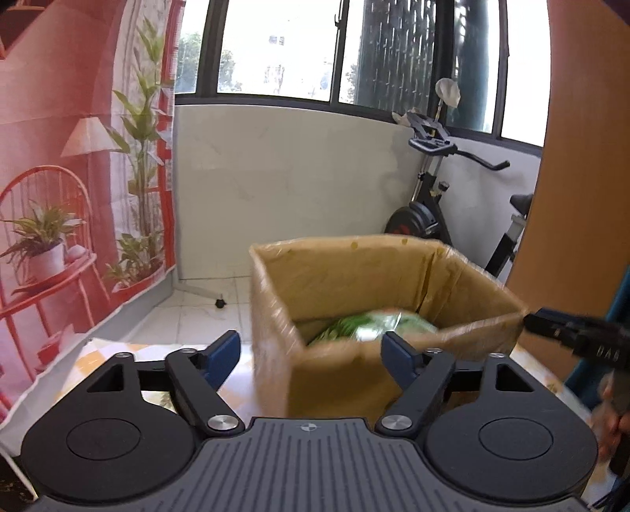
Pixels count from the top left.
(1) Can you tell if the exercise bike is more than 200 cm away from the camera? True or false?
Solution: false
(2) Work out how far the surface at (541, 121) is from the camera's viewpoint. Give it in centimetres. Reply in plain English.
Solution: Depth: 97.3 cm.
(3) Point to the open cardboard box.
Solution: (465, 335)
